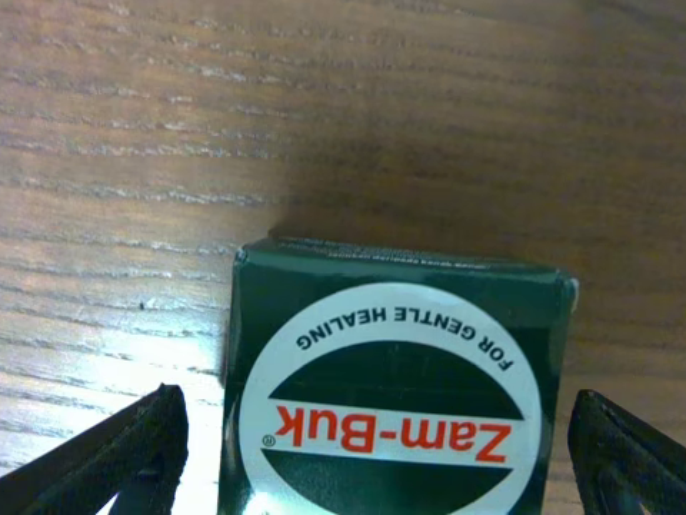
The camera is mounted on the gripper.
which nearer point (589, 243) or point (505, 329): Point (505, 329).
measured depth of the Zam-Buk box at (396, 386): 8.2 cm.
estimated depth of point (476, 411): 8.2 cm.
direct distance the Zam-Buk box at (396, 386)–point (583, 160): 6.8 cm.
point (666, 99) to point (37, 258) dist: 15.0 cm.
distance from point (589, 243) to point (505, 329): 4.2 cm.
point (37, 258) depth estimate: 11.2 cm.
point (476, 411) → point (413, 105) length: 6.6 cm.
